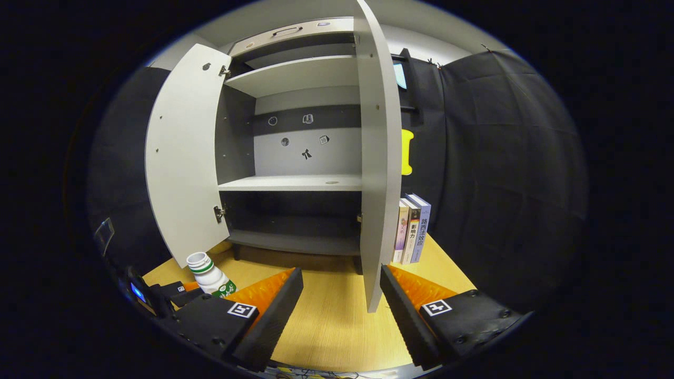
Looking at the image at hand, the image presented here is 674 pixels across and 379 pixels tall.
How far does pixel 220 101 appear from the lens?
1.271 ft

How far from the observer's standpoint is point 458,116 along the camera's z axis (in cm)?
75.9

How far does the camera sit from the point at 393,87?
0.137 meters

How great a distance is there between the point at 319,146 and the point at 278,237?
42.5 cm

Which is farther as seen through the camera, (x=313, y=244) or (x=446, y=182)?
(x=446, y=182)

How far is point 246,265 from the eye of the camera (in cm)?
56.2

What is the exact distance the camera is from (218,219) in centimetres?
45.7

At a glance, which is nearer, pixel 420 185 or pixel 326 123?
pixel 326 123

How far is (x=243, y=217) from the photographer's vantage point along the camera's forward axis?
0.617 metres

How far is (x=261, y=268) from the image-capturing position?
0.549 meters

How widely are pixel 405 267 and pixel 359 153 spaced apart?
1.718ft

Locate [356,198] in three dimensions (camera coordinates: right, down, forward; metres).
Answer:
(0.077, 0.024, 0.704)

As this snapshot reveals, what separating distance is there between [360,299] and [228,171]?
661 mm

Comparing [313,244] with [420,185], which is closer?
[313,244]

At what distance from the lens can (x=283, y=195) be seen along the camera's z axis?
0.731 m

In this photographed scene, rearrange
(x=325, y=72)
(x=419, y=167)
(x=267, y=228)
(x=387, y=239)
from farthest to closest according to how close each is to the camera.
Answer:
1. (x=419, y=167)
2. (x=267, y=228)
3. (x=325, y=72)
4. (x=387, y=239)

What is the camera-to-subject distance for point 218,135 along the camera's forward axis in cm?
43.3

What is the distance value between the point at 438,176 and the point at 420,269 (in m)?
0.729

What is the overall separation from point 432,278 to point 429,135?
911mm

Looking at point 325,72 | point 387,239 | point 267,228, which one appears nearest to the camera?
point 387,239

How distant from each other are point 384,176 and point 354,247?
1.292 ft

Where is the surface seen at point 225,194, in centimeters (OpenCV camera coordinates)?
(-40.5, 0.3, 50.4)

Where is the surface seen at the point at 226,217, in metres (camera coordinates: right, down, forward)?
(-0.407, 0.096, 0.504)
